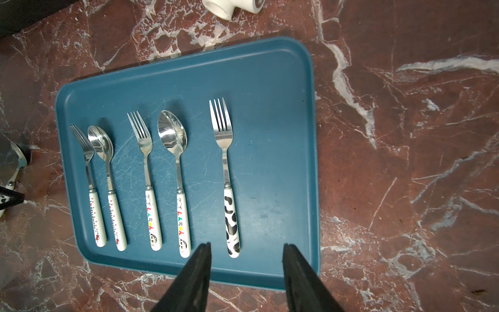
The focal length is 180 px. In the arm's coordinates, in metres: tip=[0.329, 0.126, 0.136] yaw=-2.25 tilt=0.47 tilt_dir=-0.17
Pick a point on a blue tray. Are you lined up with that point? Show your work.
Blue tray: pixel (260, 74)
Going straight down, the gripper lands at: (270, 193)
Gap right in the image ≈ -0.012 m
Gap up in the image ≈ 0.129 m
Image right, in the arm's axes = (cos(yaw), sin(yaw)) = (cos(-2.25), sin(-2.25)) = (-0.628, -0.778)
Image up, in the arm's axes = (-sin(yaw), cos(yaw)) = (0.778, -0.628)
Move = gap right × image right + gap up × image up = -0.012 × (-0.628, -0.778) + 0.129 × (0.778, -0.628) = (0.108, -0.072) m
Goal = tip + move = (0.329, 0.126) + (0.108, -0.072) = (0.437, 0.054) m
Distance to move = √(0.108² + (-0.072)²) = 0.130 m
Lined up (within 0.02 m)? 0.130 ≥ 0.02, so no
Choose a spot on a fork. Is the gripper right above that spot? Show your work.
Fork: pixel (222, 126)
Going straight down, the gripper lands at: (270, 193)
Gap right in the image ≈ -0.058 m
Gap up in the image ≈ 0.075 m
Image right, in the arm's axes = (cos(yaw), sin(yaw)) = (cos(-2.25), sin(-2.25)) = (-0.628, -0.778)
Image up, in the arm's axes = (-sin(yaw), cos(yaw)) = (0.778, -0.628)
Move = gap right × image right + gap up × image up = -0.058 × (-0.628, -0.778) + 0.075 × (0.778, -0.628) = (0.095, -0.002) m
Goal = tip + move = (0.329, 0.126) + (0.095, -0.002) = (0.424, 0.124) m
Distance to move = √(0.095² + (-0.002)²) = 0.095 m
Lined up (within 0.02 m)? 0.095 ≥ 0.02, so no
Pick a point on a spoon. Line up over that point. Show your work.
Spoon: pixel (99, 140)
Going straight down, the gripper lands at: (270, 193)
Gap right in the image ≈ -0.235 m
Gap up in the image ≈ 0.058 m
Image right, in the arm's axes = (cos(yaw), sin(yaw)) = (cos(-2.25), sin(-2.25)) = (-0.628, -0.778)
Image up, in the arm's axes = (-sin(yaw), cos(yaw)) = (0.778, -0.628)
Move = gap right × image right + gap up × image up = -0.235 × (-0.628, -0.778) + 0.058 × (0.778, -0.628) = (0.193, 0.146) m
Goal = tip + move = (0.329, 0.126) + (0.193, 0.146) = (0.522, 0.272) m
Distance to move = √(0.193² + 0.146²) = 0.242 m
Lined up before moving (within 0.02 m)? 0.242 ≥ 0.02, so no
